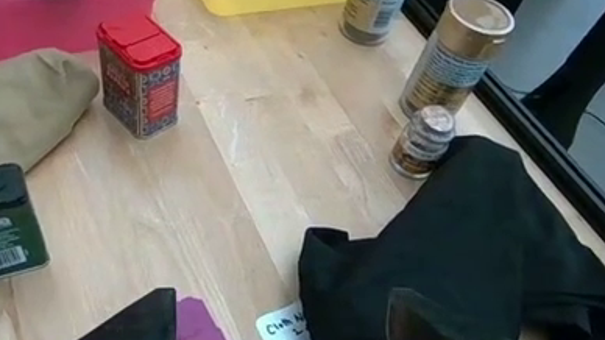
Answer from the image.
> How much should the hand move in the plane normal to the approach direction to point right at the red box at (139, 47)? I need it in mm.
The sideways and vertical offset from the gripper's axis to the red box at (139, 47) is 85 millimetres to the left and 43 millimetres up.
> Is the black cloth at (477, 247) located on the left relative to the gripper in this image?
No.
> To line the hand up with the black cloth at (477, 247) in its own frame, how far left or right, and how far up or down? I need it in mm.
Shift 172 millimetres to the right and 98 millimetres down.
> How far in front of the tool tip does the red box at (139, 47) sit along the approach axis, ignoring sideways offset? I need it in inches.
12.6 inches forward.
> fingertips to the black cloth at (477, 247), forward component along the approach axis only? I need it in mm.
253 millimetres more.
